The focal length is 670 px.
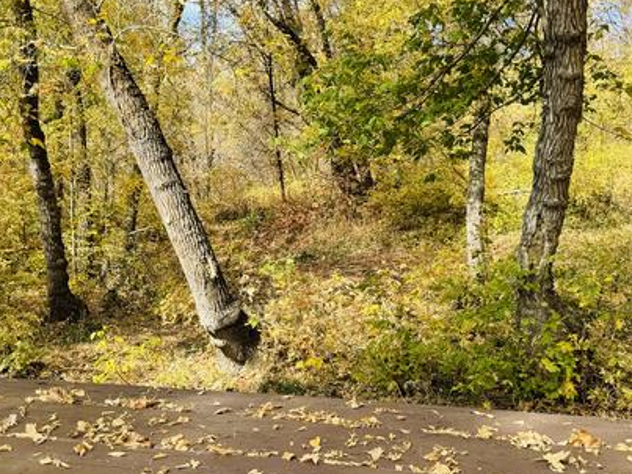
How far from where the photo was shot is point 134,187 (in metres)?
10.9

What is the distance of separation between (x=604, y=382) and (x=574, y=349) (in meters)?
0.38

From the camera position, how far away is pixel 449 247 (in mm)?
10910

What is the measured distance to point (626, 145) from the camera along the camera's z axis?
13.5 meters

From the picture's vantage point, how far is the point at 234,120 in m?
15.1

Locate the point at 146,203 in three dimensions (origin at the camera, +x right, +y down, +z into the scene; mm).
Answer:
(-3074, -601, 12078)

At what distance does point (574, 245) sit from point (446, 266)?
105 inches

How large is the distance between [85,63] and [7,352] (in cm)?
399

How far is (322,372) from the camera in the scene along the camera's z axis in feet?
19.7

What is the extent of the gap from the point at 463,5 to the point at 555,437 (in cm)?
385

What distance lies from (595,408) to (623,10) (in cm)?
1710

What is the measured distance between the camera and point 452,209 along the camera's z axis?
12654 millimetres

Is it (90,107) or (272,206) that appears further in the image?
(272,206)

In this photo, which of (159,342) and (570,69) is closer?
(570,69)

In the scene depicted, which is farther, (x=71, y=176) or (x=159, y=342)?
(x=71, y=176)

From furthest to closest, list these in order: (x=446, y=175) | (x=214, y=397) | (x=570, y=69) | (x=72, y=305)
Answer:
(x=446, y=175) > (x=72, y=305) > (x=570, y=69) > (x=214, y=397)

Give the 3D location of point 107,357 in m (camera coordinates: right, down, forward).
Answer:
(-2.28, 1.31, 7.14)

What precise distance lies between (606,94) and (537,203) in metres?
11.6

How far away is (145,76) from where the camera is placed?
928 centimetres

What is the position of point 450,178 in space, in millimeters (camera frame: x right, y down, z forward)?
(2381, -1025, 12040)

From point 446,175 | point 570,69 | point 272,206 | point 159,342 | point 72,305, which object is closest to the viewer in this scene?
point 570,69

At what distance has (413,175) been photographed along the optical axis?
41.8ft

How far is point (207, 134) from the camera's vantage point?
14324mm
